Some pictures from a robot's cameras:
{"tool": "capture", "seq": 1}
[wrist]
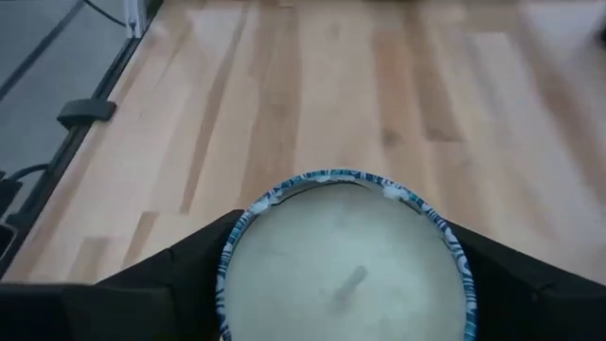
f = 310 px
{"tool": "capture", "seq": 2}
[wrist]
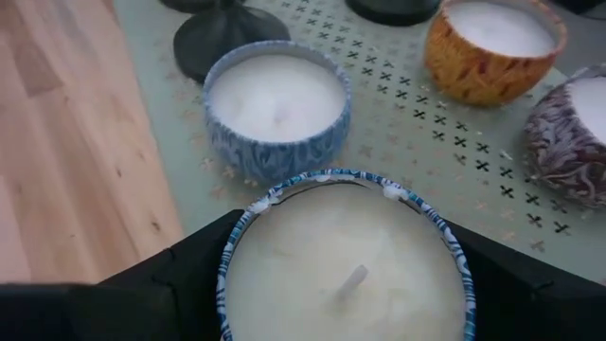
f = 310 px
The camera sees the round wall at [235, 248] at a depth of 7 cm.
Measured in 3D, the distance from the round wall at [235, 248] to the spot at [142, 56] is 16 cm.
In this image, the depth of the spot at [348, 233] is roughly 8 cm.
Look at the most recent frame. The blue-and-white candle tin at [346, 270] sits 7 cm from the camera.
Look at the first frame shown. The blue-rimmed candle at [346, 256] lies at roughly 7 cm from the camera.
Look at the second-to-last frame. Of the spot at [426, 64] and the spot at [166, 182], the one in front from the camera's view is the spot at [166, 182].
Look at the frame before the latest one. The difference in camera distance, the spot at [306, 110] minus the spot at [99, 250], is 8 cm.
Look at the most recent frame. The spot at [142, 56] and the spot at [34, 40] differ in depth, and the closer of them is the spot at [142, 56].
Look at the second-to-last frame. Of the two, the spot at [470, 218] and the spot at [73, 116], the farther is the spot at [73, 116].
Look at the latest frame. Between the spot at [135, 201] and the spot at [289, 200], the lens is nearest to the spot at [289, 200].
